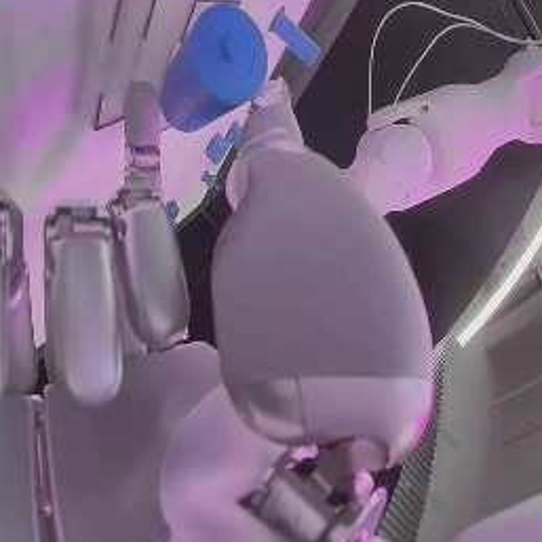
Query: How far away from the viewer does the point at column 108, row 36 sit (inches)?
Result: 2.9
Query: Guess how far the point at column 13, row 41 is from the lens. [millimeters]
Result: 49
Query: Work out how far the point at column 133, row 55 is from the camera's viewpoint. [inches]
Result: 3.6
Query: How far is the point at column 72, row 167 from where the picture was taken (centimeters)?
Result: 12.3
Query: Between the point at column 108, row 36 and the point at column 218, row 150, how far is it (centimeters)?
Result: 20.4
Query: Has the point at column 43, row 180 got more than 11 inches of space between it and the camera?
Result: no
